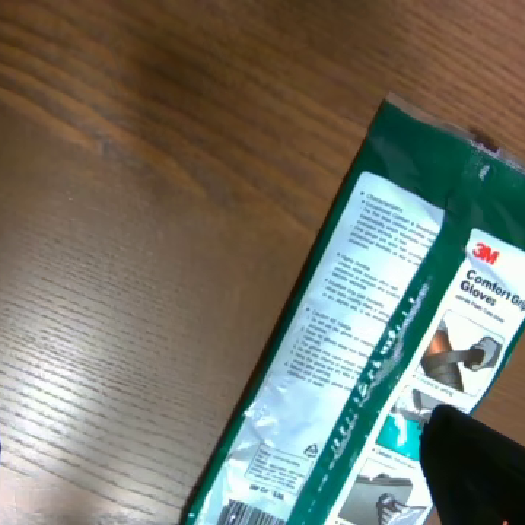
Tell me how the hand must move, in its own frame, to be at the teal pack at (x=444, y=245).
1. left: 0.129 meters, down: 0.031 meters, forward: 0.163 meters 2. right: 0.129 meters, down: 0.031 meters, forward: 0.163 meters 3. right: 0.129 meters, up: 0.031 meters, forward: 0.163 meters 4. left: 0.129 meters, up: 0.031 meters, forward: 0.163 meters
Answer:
2
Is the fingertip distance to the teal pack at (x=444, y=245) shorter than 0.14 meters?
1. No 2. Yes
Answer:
1
